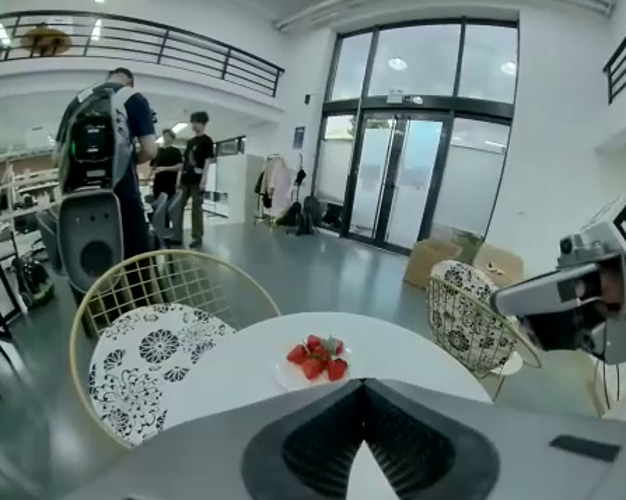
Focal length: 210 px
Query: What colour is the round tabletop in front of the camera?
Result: The round tabletop is white.
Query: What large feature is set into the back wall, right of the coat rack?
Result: Glass double doors
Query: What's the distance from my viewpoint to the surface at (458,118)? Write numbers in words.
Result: eight feet
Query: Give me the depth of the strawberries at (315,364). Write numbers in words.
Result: one foot
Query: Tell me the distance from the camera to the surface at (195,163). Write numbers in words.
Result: nine feet
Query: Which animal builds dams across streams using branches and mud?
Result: A beaver
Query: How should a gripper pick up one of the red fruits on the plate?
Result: Gently, with a light grip to avoid bruising
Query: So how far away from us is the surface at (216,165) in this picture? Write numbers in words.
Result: seventeen feet
